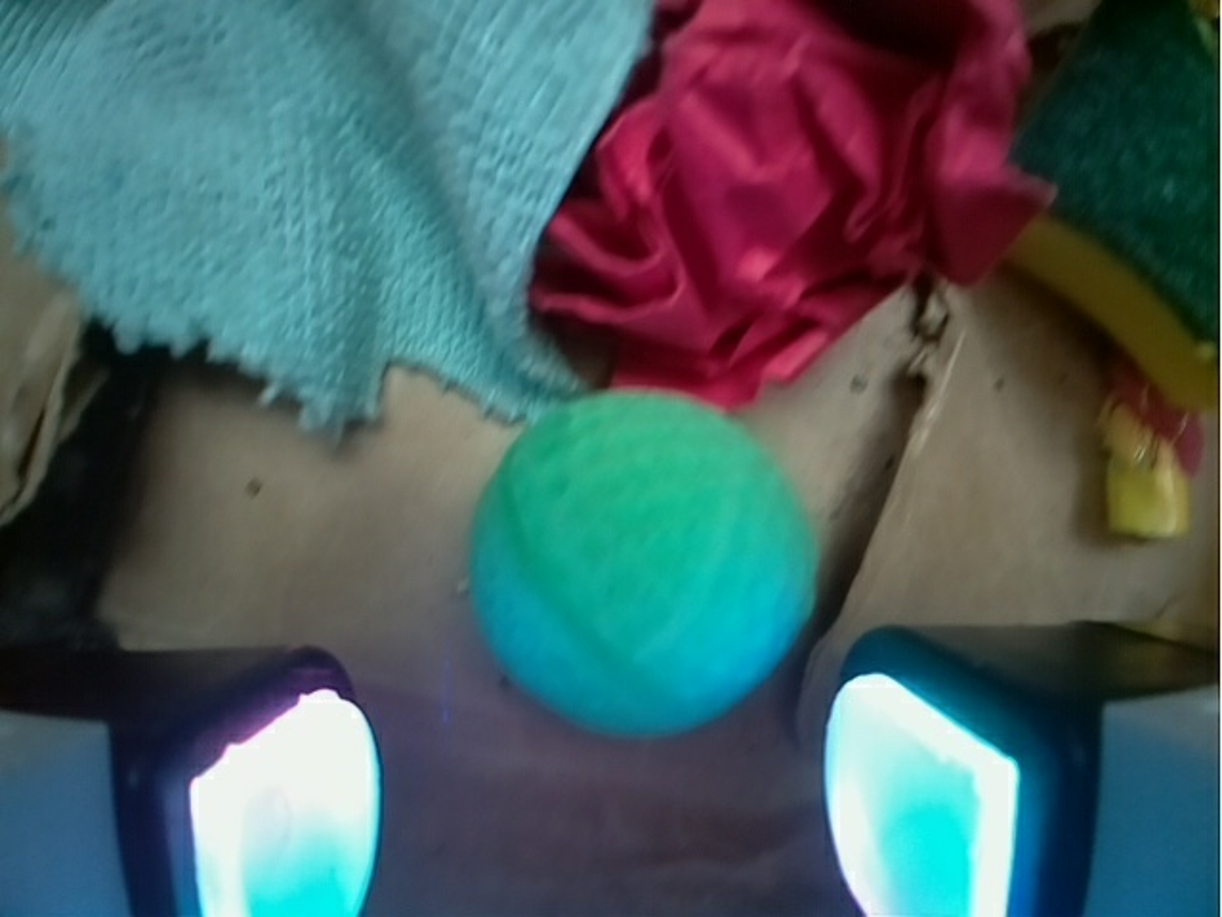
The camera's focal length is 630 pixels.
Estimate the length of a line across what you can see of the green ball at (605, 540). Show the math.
Real size ≈ 3.7 cm
Edges: (497, 470), (784, 656)
Size in the image = √((784 − 497)² + (656 − 470)²) = 342 px
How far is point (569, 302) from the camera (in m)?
0.070
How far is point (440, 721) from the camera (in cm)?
9.3
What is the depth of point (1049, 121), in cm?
7.3
